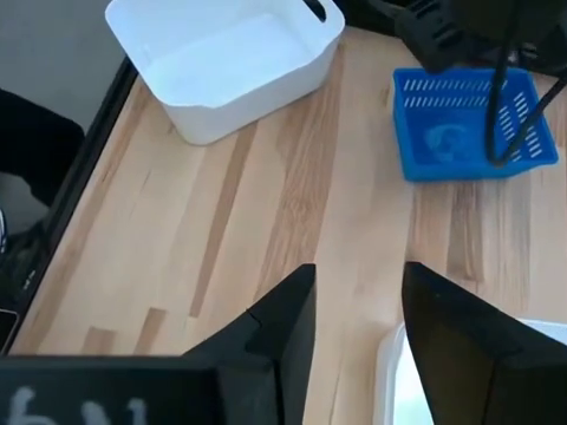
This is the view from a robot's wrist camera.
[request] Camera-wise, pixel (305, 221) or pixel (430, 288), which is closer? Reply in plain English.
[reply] Pixel (430, 288), I think.
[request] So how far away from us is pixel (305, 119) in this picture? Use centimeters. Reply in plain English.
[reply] Depth: 42.6 centimeters.
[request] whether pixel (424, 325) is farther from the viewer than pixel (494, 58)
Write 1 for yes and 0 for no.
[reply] 0
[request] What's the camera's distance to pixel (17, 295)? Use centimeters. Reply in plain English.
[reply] Estimated at 34.4 centimeters.
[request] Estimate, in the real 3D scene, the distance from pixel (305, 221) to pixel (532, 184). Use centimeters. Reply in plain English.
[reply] That's roughly 26.1 centimeters.
